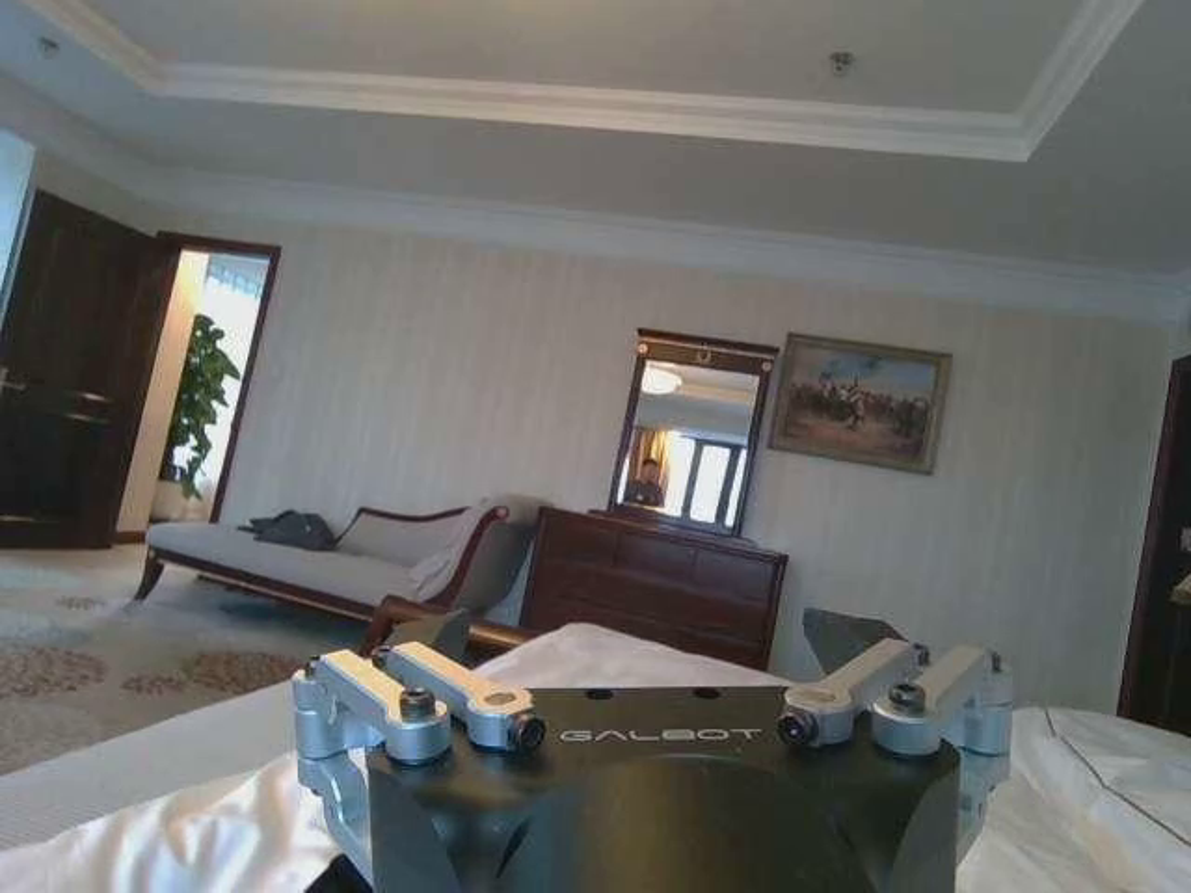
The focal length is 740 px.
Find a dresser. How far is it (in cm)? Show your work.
Location: (700, 594)
Edge pixels: (533, 566), (777, 607)
Span in the image = sqrt((777 - 533)^2 + (607 - 566)^2) = 247 px
Actual span: about 109.4 cm
Distance = focal length * actual span / span in the image = 740 * 109.4 / 247 = 327.8 cm
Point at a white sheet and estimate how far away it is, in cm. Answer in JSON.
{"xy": [246, 832], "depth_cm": 63.0}
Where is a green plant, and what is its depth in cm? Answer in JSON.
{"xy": [209, 367], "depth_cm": 515.4}
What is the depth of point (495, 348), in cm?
396.7
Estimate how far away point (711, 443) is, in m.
3.650
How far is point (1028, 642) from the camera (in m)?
3.274
